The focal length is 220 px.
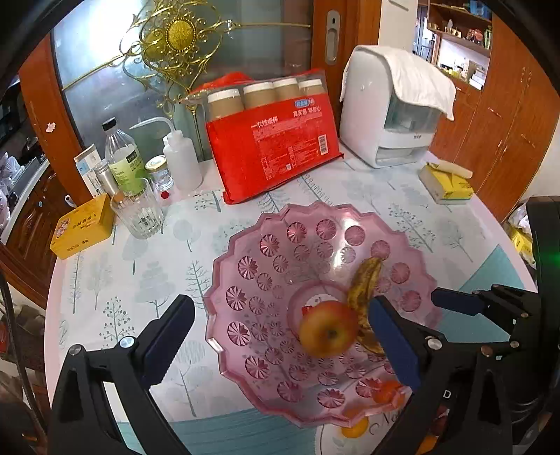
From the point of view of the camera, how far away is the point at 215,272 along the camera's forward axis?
0.235 m

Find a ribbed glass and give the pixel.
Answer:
(138, 214)

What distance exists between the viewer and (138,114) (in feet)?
1.200

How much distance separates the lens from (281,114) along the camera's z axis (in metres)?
0.335

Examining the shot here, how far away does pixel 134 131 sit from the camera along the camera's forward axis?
33.7 cm

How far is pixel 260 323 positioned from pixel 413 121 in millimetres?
529

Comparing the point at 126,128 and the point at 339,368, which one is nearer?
the point at 339,368

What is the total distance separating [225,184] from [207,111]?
0.132 metres

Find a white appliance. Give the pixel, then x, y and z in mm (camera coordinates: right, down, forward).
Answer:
[392,109], at (231, -260, 335)

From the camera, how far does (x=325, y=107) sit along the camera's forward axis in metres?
0.383

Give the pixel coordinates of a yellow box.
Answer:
(82, 228)

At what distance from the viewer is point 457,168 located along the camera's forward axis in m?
0.370

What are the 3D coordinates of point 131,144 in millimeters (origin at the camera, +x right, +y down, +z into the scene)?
(-299, -189, 334)

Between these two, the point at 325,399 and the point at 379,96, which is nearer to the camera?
the point at 325,399

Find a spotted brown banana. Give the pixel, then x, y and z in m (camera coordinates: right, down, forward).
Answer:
[364,298], at (0.107, 0.076, 0.247)

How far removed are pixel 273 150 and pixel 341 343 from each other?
317 millimetres

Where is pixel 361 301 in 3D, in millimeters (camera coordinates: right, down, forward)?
(103, 80, 245)

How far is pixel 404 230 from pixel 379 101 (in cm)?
26.2

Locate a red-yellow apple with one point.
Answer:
[328,329]

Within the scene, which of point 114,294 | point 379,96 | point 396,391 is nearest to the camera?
point 396,391

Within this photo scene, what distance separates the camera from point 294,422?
0.450 feet

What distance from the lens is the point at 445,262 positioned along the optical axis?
311 mm

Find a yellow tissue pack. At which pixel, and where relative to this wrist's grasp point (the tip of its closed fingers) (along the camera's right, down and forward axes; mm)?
(446, 184), offset (391, -158, 246)
